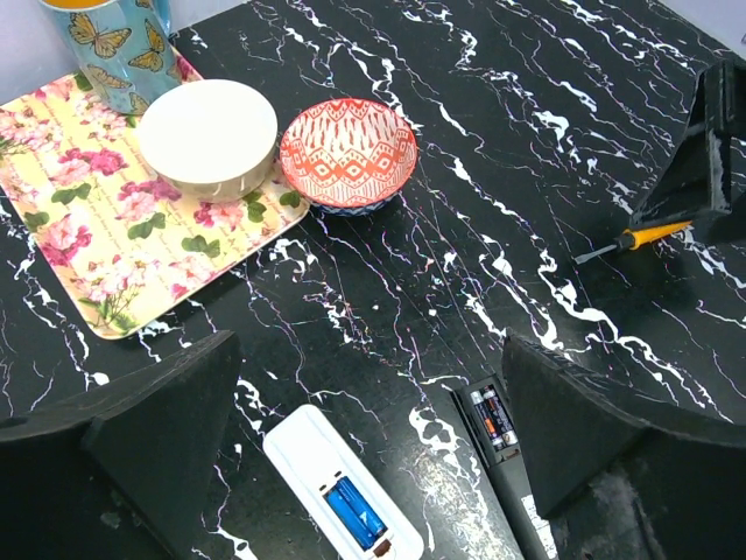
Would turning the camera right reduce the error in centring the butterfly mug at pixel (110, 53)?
No

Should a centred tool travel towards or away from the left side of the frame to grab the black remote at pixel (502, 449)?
Away from

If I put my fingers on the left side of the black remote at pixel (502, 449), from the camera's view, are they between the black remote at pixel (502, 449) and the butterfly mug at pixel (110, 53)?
Yes

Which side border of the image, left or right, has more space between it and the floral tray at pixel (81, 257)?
Right

